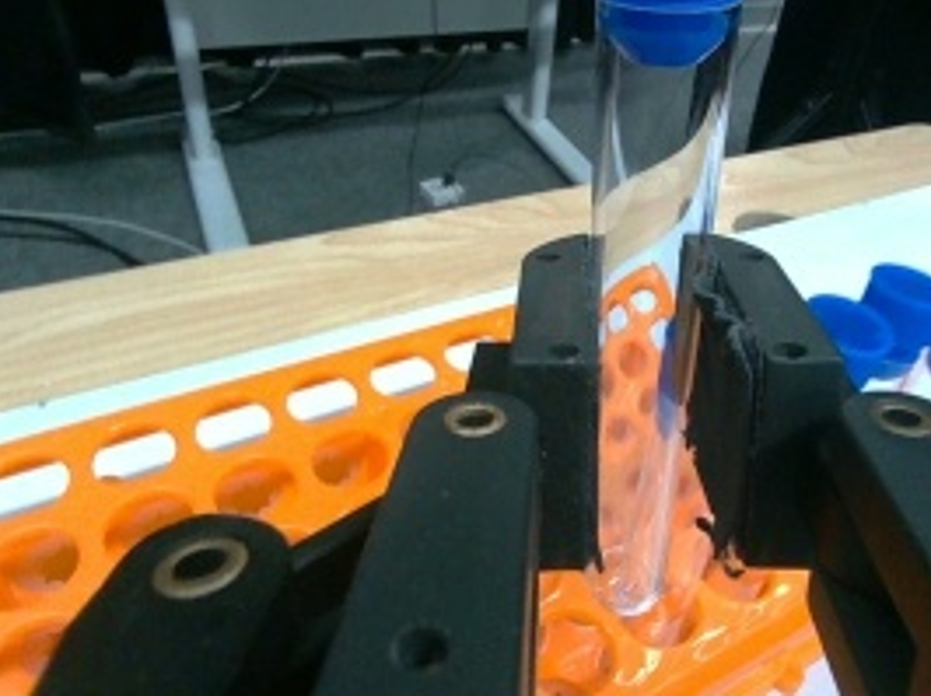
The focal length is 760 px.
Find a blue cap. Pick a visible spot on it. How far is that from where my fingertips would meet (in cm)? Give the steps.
Where the fingertips would meet: pixel (635, 328), depth ≈ 11.4 cm
Blue cap: pixel (855, 327), depth ≈ 13.5 cm
Ahead = object depth - fingertip depth = 13.5 - 11.4 = 2.1 cm
Right of the fingertips ≈ 4.1 cm
Down from the fingertips ≈ 0.1 cm
Total distance = √(ahead² + right² + down²) = √(2.1² + 4.1² + 0.1²) = 4.6 cm
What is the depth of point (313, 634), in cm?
6.4
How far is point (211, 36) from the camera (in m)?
1.471
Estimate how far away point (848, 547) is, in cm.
7.0
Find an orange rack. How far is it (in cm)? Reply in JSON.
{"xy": [12, 522], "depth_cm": 16.4}
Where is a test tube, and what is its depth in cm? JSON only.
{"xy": [666, 40], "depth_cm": 6.4}
